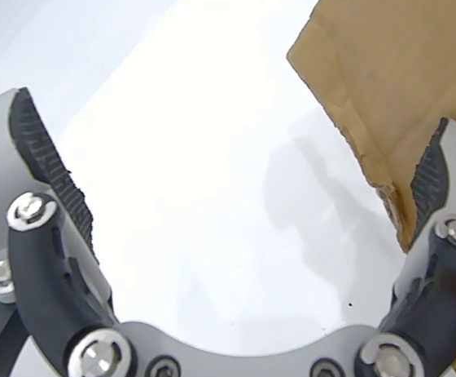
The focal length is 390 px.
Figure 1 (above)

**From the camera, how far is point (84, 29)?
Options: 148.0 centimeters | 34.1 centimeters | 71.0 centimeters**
148.0 centimeters

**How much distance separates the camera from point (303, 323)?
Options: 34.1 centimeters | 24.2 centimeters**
24.2 centimeters

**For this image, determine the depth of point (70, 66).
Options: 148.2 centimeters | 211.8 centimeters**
148.2 centimeters

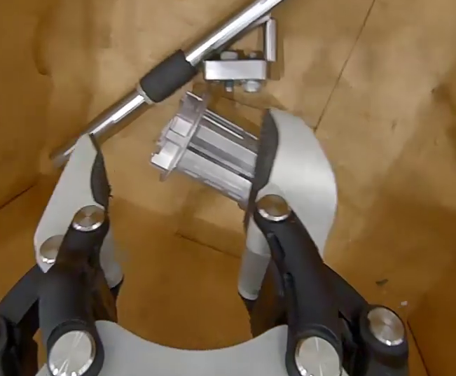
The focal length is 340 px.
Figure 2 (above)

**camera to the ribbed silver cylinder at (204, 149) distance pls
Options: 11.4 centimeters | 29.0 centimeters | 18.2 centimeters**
18.2 centimeters

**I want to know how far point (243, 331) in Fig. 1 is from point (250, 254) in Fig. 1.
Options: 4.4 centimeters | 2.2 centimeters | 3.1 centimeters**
4.4 centimeters

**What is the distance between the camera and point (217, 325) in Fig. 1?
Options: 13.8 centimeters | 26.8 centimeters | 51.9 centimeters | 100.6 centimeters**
26.8 centimeters

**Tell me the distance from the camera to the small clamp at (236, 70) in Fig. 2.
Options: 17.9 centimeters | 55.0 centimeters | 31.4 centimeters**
17.9 centimeters

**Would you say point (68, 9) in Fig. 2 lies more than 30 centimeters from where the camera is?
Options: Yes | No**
No

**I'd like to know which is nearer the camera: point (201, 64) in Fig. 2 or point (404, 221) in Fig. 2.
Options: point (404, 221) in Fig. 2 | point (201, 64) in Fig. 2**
point (201, 64) in Fig. 2

